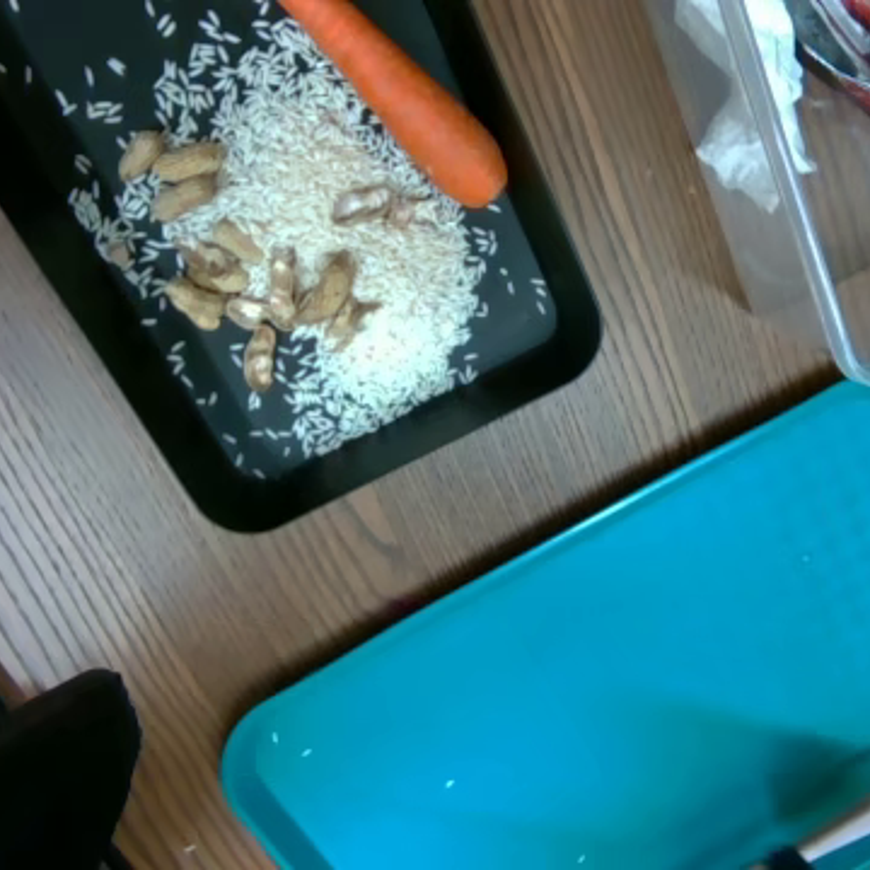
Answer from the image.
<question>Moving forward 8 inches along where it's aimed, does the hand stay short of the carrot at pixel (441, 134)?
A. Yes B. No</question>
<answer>A</answer>
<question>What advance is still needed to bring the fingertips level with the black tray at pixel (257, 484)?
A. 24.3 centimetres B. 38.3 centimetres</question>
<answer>A</answer>
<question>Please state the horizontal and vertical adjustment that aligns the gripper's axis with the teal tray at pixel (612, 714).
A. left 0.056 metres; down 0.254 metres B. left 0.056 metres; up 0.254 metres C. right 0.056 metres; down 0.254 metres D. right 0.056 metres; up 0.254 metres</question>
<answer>C</answer>
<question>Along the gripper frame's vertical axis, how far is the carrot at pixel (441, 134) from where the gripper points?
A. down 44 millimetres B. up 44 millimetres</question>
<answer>B</answer>
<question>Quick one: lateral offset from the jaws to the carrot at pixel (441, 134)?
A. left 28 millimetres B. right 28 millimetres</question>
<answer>A</answer>
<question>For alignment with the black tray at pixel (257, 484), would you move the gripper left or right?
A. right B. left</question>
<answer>B</answer>
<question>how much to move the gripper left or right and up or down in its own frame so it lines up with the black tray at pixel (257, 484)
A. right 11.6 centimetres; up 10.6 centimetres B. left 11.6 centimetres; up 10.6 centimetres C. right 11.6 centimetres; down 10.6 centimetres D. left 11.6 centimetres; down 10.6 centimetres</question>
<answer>D</answer>
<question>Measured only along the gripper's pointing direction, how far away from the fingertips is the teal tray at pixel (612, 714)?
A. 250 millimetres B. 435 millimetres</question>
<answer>A</answer>
